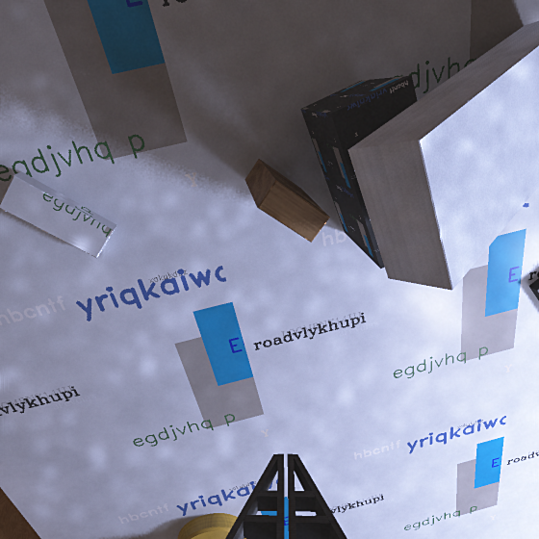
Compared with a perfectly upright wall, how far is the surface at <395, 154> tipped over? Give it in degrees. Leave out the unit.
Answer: 31
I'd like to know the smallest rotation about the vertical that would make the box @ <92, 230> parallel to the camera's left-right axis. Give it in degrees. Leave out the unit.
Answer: 36
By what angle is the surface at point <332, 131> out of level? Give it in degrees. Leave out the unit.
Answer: 89
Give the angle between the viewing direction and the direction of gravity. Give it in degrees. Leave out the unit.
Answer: 26
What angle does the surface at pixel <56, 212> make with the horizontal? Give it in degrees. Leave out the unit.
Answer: 0
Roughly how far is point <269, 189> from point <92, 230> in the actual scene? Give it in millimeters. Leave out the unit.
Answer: 153
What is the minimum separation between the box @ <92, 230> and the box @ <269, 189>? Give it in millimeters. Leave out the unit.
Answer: 111
